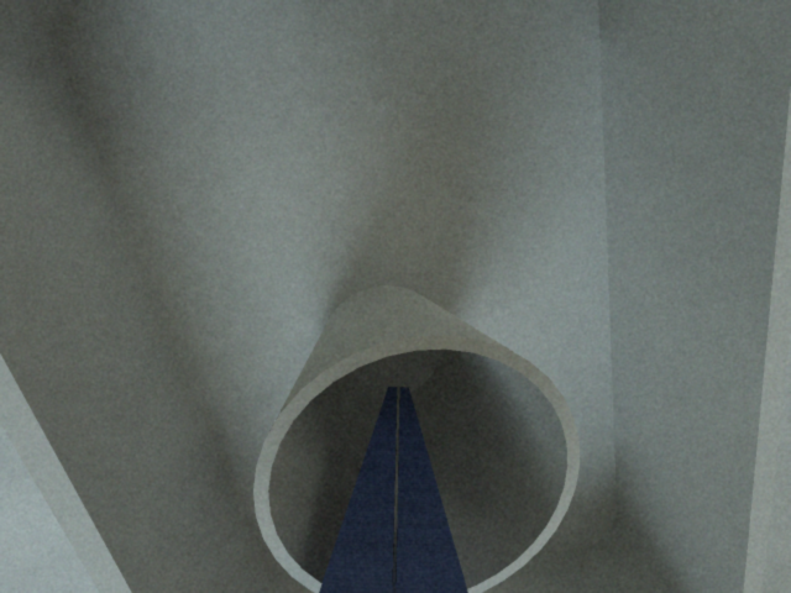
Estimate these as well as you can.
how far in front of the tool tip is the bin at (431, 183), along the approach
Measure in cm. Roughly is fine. 6 centimetres
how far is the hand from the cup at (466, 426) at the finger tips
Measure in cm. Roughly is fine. 3 centimetres
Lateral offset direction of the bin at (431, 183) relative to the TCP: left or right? Right
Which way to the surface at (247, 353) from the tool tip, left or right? Left
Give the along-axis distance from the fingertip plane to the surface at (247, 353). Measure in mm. 31 millimetres
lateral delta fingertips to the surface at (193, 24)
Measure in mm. 65 millimetres to the left
